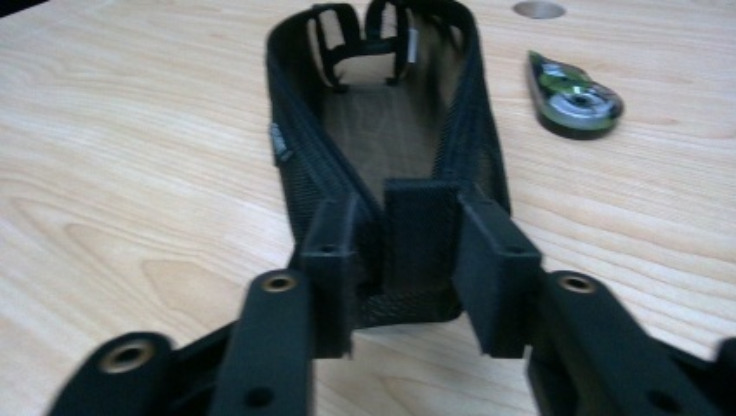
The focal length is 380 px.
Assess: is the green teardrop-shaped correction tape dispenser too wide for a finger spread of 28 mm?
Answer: yes
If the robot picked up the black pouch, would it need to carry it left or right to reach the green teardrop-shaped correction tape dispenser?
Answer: right
